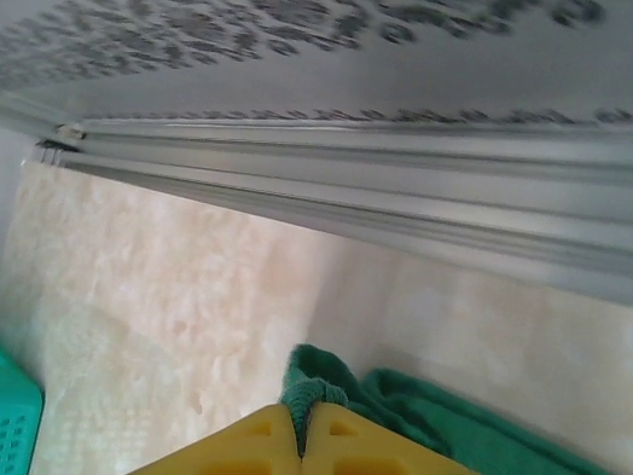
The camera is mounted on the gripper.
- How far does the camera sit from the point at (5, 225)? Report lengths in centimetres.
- around 53.4 centimetres
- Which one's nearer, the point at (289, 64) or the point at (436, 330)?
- the point at (436, 330)
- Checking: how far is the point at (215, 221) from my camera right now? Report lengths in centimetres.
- around 29.2 centimetres
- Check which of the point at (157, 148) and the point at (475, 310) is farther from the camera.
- the point at (157, 148)
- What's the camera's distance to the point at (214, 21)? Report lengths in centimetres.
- around 19.7 centimetres
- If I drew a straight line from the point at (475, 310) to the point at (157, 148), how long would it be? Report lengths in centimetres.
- around 34.1 centimetres
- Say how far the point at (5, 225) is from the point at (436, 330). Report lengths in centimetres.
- around 53.5 centimetres
